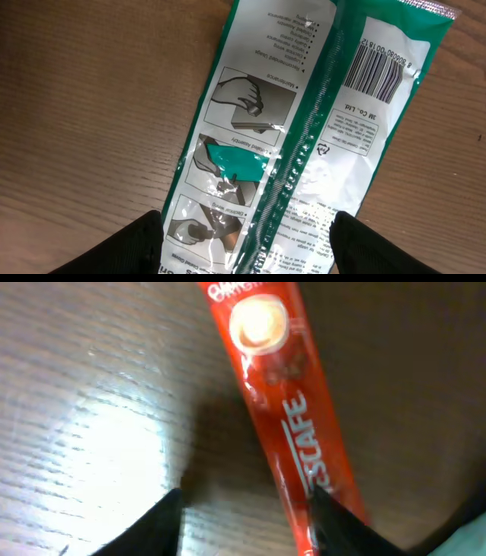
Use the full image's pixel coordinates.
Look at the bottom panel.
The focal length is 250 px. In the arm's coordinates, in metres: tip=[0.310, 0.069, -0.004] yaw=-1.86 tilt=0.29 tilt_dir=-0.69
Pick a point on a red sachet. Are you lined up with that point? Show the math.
Red sachet: at (285, 403)
Going straight down, the gripper lands at: (238, 499)
Gap right in the image: about 0.016 m
Gap up in the image: about 0.040 m
Image right, in the arm's axes = (cos(yaw), sin(yaw)) = (cos(-1.86), sin(-1.86)) = (-0.285, -0.958)
Image up, in the arm's axes = (-sin(yaw), cos(yaw)) = (0.958, -0.285)
Move = gap right * image right + gap up * image up = 0.016 * (-0.285, -0.958) + 0.040 * (0.958, -0.285) = (0.034, -0.027) m
Goal = tip + move = (0.310, 0.069) + (0.034, -0.027) = (0.344, 0.042) m
Length of the move = sqrt(0.034^2 + (-0.027)^2) = 0.043 m
Lined up (within 0.02 m)? 0.043 >= 0.02, so no
